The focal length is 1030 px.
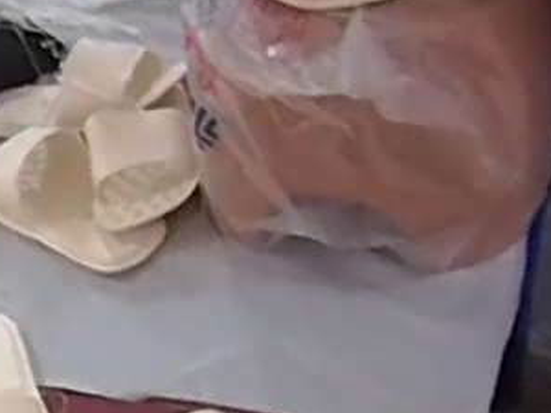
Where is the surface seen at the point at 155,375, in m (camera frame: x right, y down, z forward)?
(-0.090, 0.126, 0.771)

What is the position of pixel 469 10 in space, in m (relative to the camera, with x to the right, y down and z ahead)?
(0.125, -0.127, 0.662)

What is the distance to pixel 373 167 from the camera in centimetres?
71.9

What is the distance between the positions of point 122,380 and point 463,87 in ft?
1.103

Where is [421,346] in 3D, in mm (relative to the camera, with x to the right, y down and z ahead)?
(107, 102, 760)

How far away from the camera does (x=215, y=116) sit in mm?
767

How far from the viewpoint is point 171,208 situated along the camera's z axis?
84.0 cm

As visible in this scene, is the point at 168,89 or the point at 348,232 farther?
the point at 168,89

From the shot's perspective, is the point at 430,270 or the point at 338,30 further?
the point at 430,270

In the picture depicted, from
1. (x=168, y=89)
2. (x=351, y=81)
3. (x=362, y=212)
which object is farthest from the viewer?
(x=168, y=89)

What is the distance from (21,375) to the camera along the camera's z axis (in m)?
0.772

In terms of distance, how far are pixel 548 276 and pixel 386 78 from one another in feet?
2.696

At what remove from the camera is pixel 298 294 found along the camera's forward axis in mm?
789

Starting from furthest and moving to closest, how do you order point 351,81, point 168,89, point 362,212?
point 168,89 → point 362,212 → point 351,81

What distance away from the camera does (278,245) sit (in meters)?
0.813

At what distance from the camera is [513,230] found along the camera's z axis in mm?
776

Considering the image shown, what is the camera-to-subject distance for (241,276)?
2.662 ft

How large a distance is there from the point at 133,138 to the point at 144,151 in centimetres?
1.7

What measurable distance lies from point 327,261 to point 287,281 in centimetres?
3.5

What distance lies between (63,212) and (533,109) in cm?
39.2

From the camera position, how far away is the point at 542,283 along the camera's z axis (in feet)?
4.537

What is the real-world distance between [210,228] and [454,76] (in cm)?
28.1
